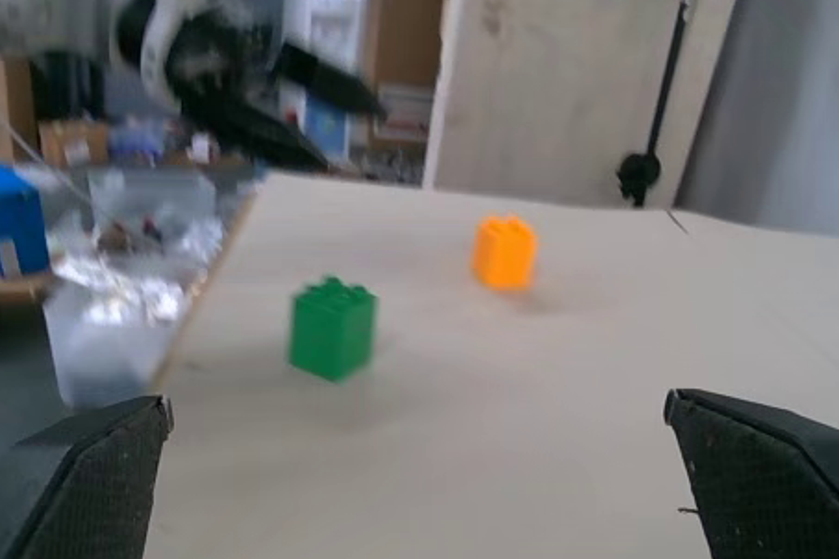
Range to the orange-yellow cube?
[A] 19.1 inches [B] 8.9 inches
[A]
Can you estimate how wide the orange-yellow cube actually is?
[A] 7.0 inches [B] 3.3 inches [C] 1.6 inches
[C]
